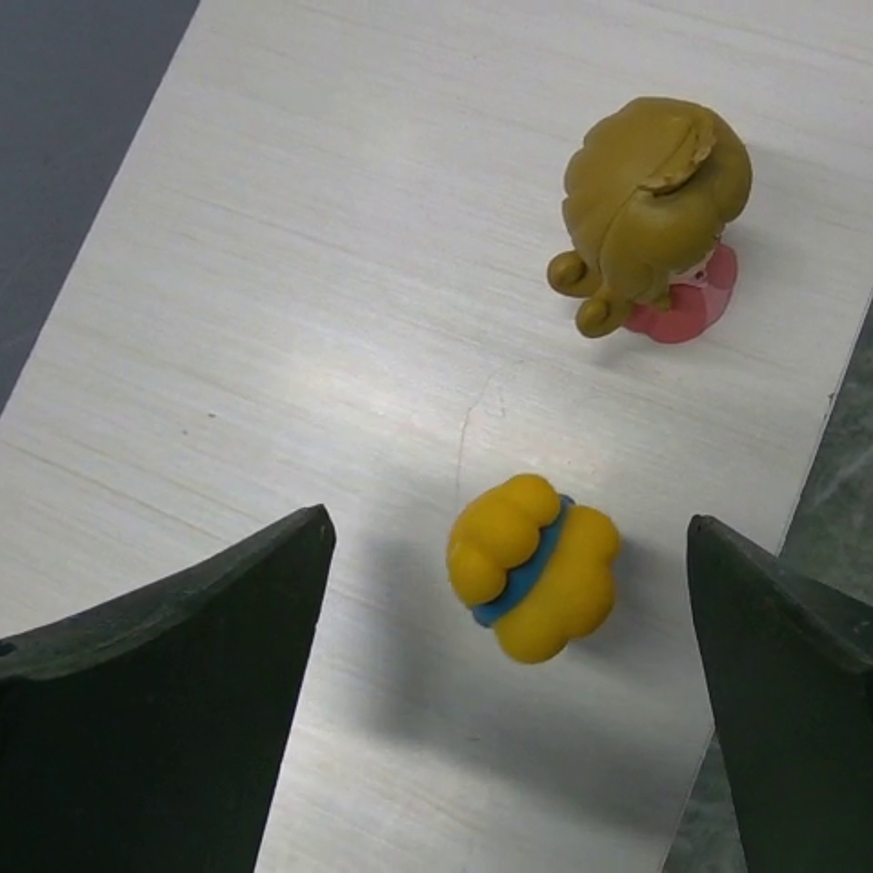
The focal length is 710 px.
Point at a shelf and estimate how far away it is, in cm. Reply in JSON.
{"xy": [321, 273], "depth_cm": 18.4}
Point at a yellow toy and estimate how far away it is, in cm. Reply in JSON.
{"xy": [531, 566], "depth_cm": 11.9}
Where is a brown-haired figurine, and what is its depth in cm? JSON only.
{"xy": [657, 202], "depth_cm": 12.2}
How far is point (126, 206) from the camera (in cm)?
19.4
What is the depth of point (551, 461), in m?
0.169
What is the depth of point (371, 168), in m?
0.187
